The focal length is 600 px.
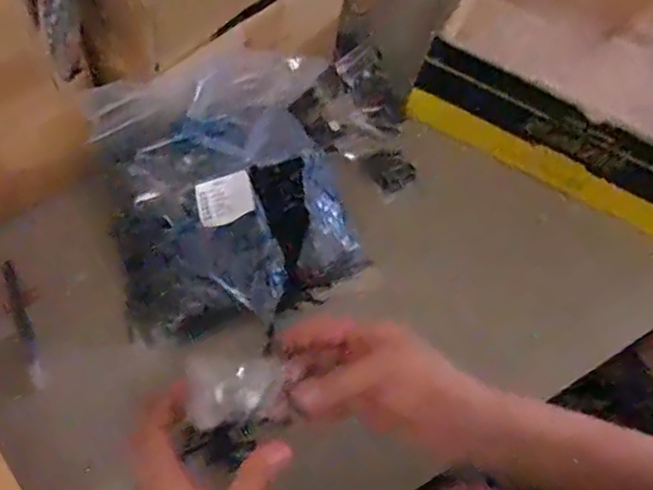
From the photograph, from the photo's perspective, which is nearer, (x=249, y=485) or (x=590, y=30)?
(x=249, y=485)

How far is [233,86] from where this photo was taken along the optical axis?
54.8cm

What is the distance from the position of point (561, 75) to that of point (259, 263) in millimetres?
495

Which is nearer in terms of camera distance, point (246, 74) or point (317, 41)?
point (246, 74)

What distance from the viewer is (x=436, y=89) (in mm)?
649

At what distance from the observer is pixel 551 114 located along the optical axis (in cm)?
61.6

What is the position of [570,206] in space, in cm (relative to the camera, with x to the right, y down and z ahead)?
(22.9, -3.1, 67.3)

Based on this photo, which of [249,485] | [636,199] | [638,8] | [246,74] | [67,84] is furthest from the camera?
[638,8]

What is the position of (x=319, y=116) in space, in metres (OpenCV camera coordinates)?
(-0.014, -0.127, 0.656)

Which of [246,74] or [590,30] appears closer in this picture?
[246,74]

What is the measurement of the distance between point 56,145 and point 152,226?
10.8 cm

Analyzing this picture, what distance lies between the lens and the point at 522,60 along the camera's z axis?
2.692 feet

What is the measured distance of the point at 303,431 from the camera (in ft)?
1.306

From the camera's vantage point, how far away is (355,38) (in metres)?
0.674

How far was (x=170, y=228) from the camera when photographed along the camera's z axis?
51.4 centimetres

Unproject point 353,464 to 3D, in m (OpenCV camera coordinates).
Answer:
(0.017, 0.146, 0.396)

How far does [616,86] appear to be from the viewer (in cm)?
81.0

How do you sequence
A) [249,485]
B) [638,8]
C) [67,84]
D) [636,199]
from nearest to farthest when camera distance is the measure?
[249,485], [67,84], [636,199], [638,8]

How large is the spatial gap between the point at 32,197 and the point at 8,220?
0.030m

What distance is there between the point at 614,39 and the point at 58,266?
0.646 meters

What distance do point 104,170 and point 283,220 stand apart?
0.162 m

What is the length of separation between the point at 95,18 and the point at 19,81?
0.275 feet

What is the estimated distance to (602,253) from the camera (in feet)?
2.278
